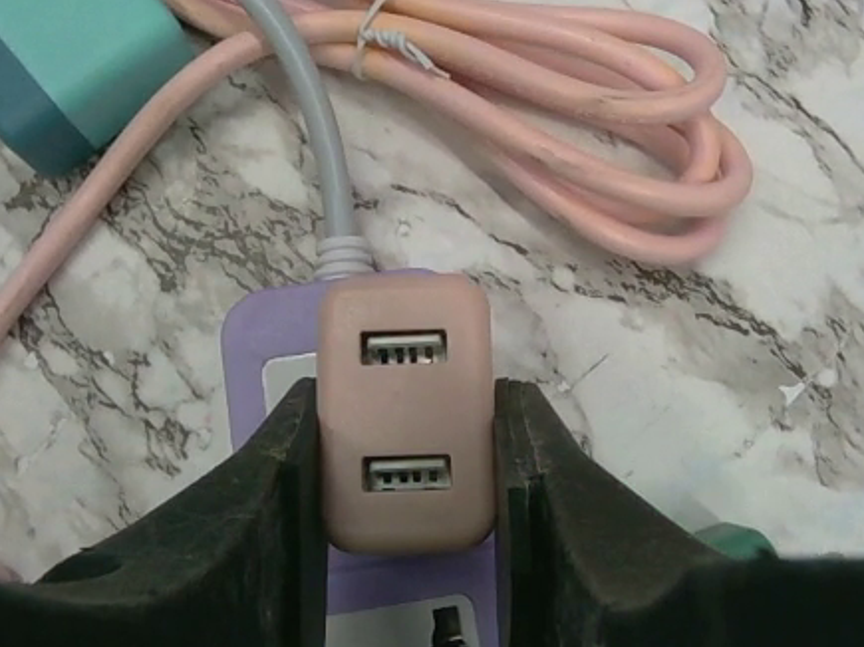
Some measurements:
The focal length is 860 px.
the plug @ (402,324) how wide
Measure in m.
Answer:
0.025
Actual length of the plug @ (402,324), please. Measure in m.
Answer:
0.039
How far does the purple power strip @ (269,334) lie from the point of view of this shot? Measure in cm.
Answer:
16.8
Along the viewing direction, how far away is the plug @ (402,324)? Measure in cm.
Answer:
12.6
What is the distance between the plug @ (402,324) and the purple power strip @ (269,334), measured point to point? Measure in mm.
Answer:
51
